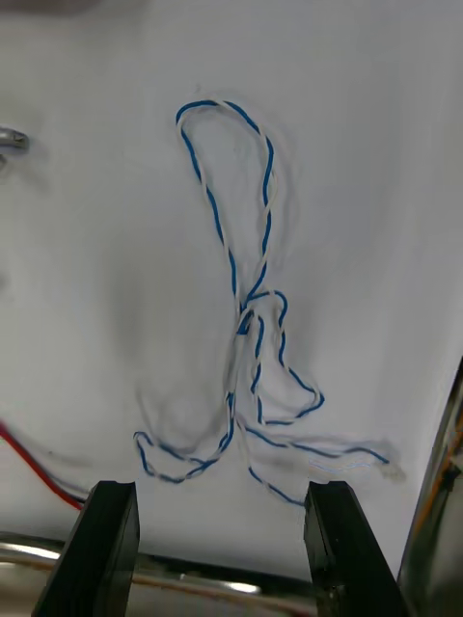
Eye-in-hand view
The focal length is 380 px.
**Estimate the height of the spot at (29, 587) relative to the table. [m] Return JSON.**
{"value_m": 0.016}

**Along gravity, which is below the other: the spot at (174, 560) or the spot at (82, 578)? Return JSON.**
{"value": "spot at (174, 560)"}

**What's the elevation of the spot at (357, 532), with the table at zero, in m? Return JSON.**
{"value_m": 0.052}

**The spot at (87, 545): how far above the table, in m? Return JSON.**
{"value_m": 0.061}

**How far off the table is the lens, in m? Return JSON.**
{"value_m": 0.118}

